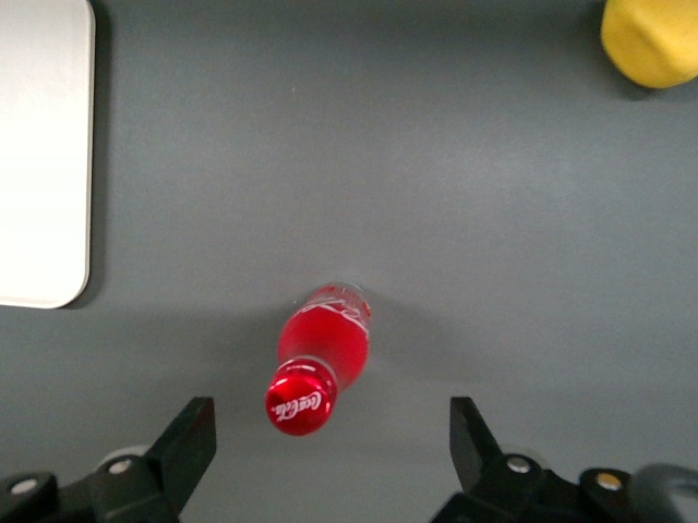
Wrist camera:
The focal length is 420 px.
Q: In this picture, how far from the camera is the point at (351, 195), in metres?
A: 0.341 metres
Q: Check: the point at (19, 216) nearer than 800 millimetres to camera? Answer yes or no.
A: yes
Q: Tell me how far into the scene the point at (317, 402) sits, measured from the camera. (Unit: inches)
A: 6.6 inches
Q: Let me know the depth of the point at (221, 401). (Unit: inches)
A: 14.1 inches
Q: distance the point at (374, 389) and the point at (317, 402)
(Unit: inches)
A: 7.7 inches
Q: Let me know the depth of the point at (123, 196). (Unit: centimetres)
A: 34.8 centimetres
